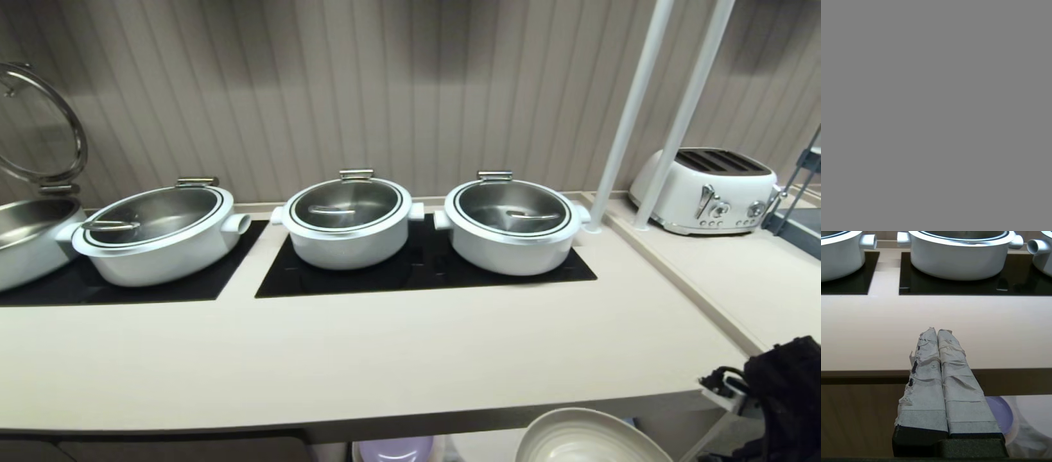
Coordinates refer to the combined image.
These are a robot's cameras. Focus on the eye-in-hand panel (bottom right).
Prompt: Could you estimate how far the surface at (1018, 431) is from the camera?
Response: 74.3 cm.

Prompt: How far off is the lilac plate at (1002, 414) from whoever took this picture?
Response: 77.3 cm.

Prompt: What's the camera's distance to the surface at (967, 270)?
Response: 60.6 cm.

